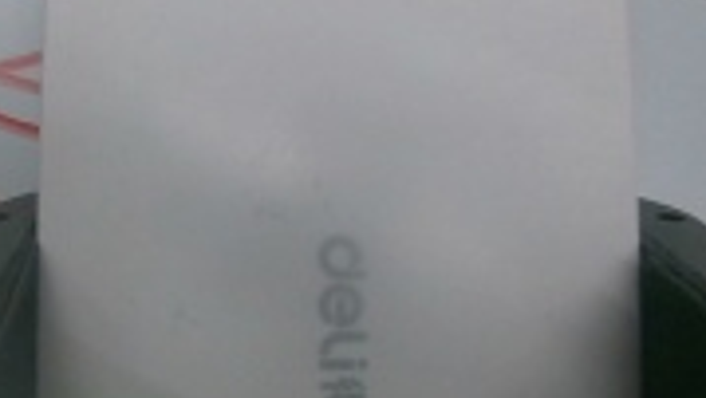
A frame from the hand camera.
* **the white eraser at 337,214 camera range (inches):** 3.3
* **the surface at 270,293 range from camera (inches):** 3.3
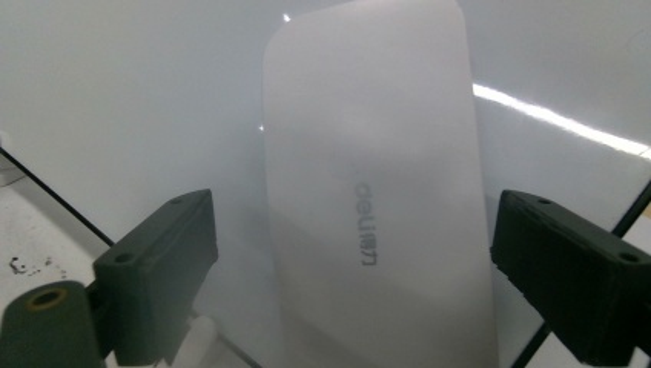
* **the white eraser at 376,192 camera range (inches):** 3.6
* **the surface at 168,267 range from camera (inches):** 2.7
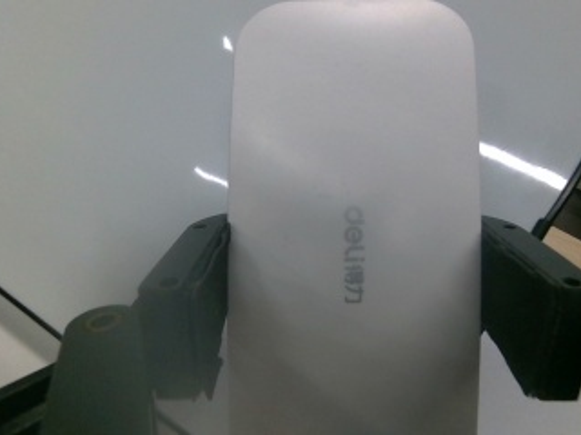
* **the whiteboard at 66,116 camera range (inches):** 7.6
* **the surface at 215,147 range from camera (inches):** 6.8
